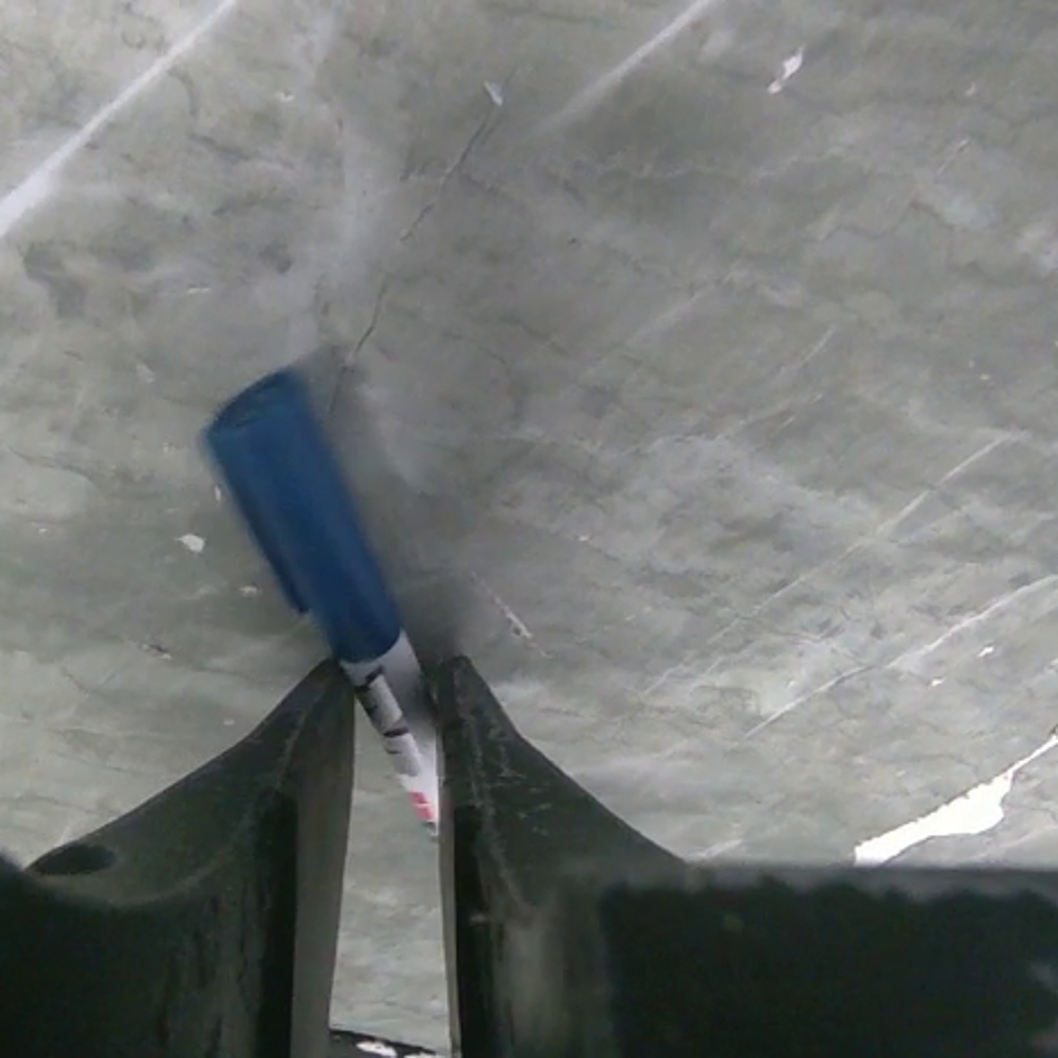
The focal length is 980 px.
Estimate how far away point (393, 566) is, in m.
0.14
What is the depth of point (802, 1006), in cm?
3.1
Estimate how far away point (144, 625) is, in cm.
14.1
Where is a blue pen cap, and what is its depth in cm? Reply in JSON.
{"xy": [264, 437], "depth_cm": 11.4}
